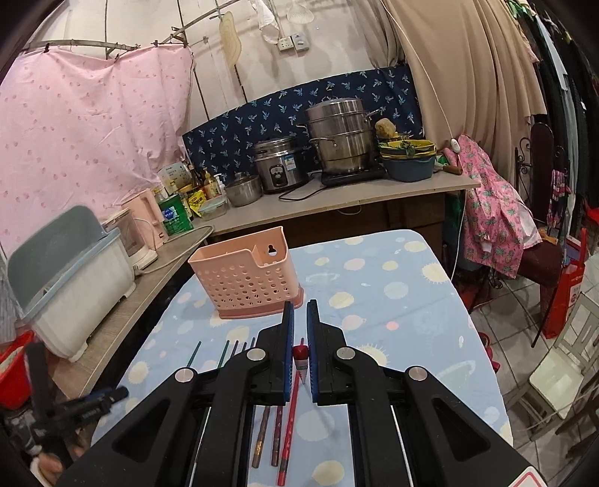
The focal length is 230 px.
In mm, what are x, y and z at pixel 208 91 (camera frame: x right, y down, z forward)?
(-603, -1040, 1160)

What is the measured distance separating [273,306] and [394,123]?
111.8 centimetres

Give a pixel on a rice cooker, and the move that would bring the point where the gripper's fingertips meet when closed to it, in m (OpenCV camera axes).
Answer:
[279, 169], offset (-0.103, -0.421, 0.902)

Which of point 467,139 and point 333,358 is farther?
point 467,139

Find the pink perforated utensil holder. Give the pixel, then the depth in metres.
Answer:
(243, 279), 0.405 metres

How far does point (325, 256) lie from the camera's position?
22.29 inches

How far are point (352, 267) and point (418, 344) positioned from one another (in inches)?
9.49

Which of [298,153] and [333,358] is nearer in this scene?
[333,358]

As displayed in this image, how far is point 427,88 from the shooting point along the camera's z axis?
0.822 metres

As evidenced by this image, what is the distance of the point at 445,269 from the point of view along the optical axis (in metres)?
1.029

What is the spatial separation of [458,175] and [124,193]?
4.831ft

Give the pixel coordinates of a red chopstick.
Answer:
(300,365)

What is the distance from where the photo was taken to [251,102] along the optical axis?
1102 millimetres

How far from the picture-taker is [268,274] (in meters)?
0.401

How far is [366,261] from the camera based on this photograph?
0.501 m

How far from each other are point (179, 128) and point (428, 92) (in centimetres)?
145.0

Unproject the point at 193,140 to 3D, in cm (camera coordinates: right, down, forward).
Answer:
(-69.0, -71.4, 125.1)

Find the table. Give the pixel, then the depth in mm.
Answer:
(393, 300), 376 mm

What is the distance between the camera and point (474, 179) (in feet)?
2.337

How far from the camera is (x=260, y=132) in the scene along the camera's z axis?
1.202 metres

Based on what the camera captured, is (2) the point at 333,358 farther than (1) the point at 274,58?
No
